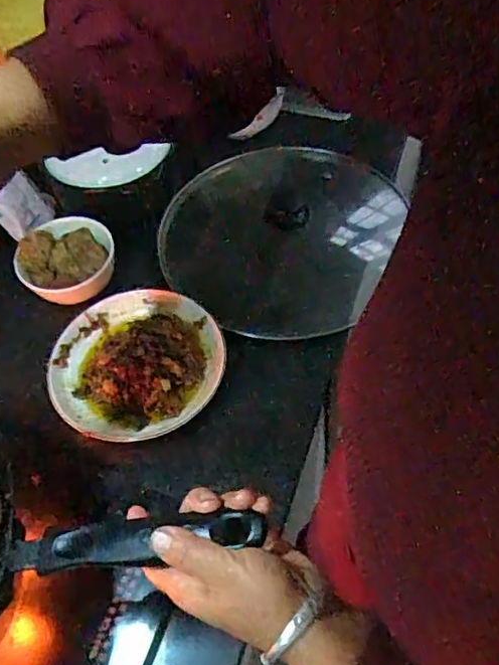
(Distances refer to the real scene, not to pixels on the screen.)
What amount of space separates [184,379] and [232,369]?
6.0cm

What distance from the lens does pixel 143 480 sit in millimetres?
619

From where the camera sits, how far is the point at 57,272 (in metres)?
0.701

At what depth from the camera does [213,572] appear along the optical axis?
0.328 metres

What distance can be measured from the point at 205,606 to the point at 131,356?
0.343 meters

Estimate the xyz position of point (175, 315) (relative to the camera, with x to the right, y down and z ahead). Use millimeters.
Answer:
(-94, -18, 697)

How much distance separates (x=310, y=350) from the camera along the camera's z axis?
0.671m

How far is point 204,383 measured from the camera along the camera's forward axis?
0.633 metres

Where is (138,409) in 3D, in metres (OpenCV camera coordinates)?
(-0.125, 0.087, 0.621)

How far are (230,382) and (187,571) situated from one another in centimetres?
33.6

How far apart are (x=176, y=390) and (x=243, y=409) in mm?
82

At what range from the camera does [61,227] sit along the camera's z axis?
2.369 feet

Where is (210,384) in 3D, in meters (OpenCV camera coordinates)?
(-0.047, 0.060, 0.627)

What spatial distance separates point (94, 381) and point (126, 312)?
0.107 metres

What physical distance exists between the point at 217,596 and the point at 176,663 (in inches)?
9.00

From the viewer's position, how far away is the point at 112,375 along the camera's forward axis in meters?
0.617

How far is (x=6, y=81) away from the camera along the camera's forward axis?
30.8 centimetres

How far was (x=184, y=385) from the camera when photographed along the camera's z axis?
0.633m
